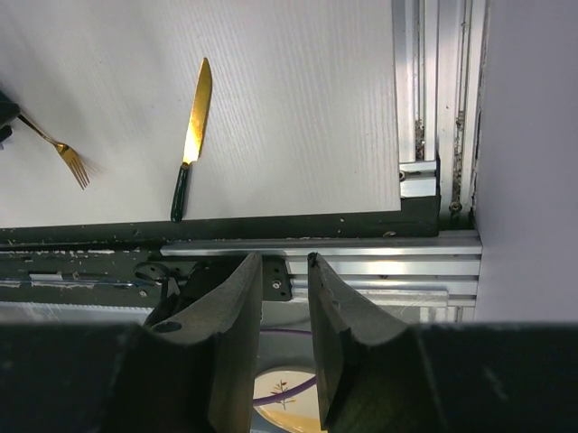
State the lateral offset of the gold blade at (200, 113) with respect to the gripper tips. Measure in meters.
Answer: 0.084 to the left
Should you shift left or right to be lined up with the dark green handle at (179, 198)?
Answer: left
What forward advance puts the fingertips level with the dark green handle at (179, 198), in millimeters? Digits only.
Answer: 191
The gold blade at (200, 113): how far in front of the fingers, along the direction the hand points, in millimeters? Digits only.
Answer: 216
